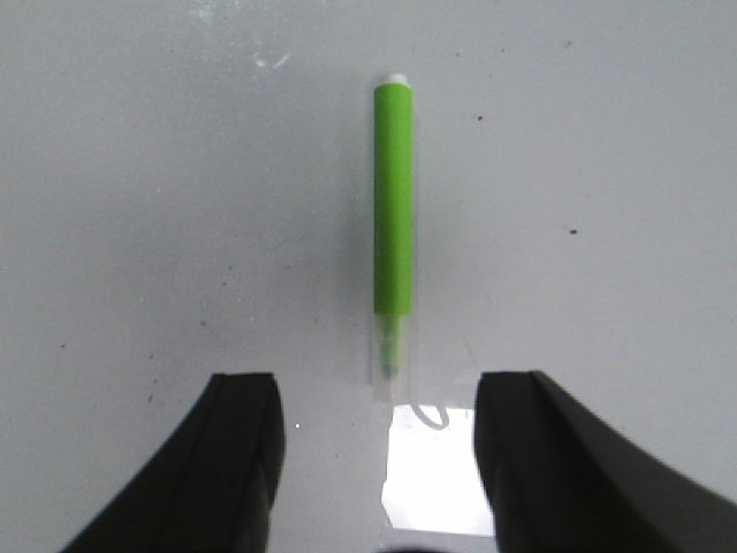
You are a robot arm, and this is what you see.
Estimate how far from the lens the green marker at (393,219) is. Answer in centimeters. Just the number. 24.2
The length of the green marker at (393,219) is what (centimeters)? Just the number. 13.1
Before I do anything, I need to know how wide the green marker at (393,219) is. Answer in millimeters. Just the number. 17
